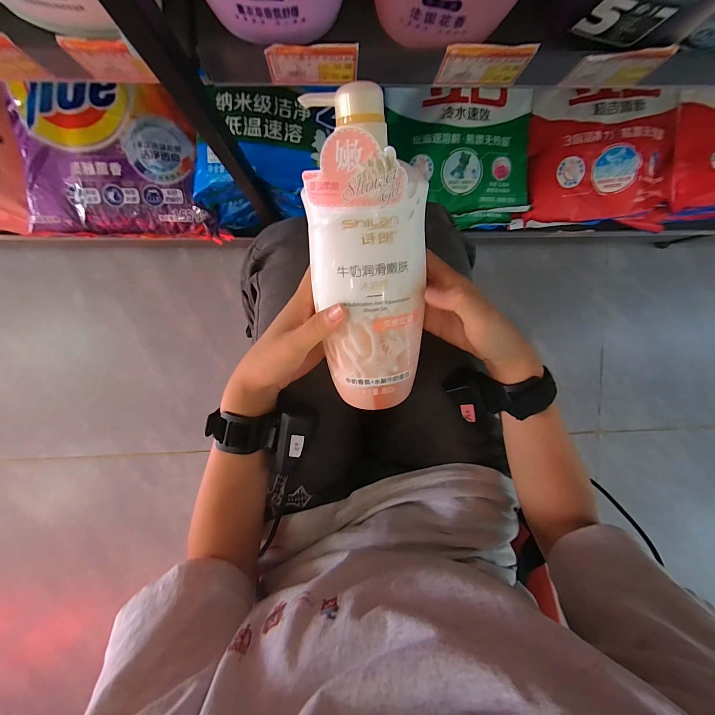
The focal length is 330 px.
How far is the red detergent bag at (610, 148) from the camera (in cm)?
56.6
